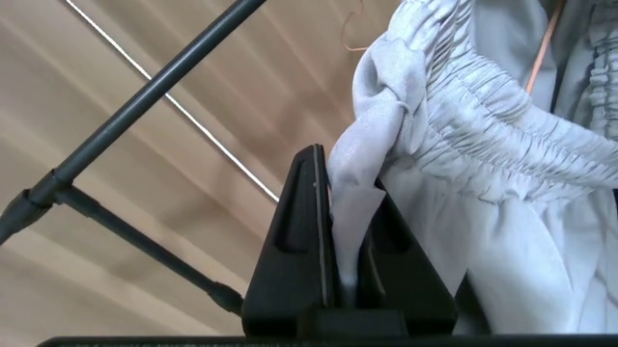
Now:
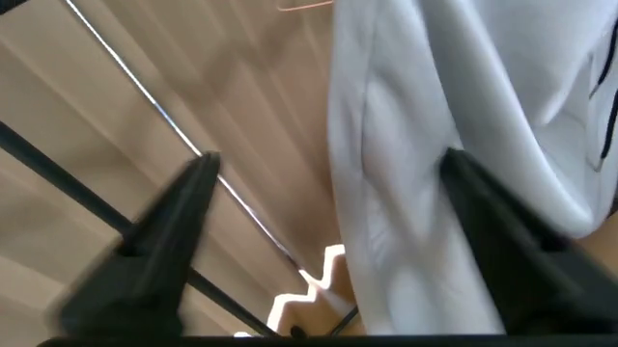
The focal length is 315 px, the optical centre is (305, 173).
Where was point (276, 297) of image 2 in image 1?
hidden
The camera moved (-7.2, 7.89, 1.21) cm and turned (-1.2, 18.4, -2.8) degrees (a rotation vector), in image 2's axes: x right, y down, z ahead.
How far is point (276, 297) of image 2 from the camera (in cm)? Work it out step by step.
In image 1: hidden, so can't triangulate
Estimated depth ~ 104.8 cm
